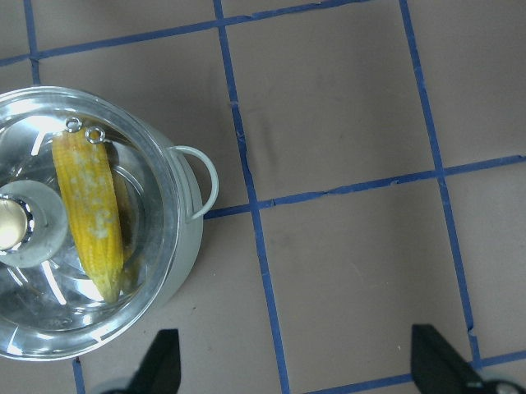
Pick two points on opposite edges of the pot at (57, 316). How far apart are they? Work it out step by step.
Real size ≈ 21.2 cm
Edge pixels: (109, 103), (109, 341)
Size in the image = 341 - 103 = 238 px
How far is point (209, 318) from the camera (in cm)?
46.4
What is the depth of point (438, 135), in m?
0.477
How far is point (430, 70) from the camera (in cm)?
48.2
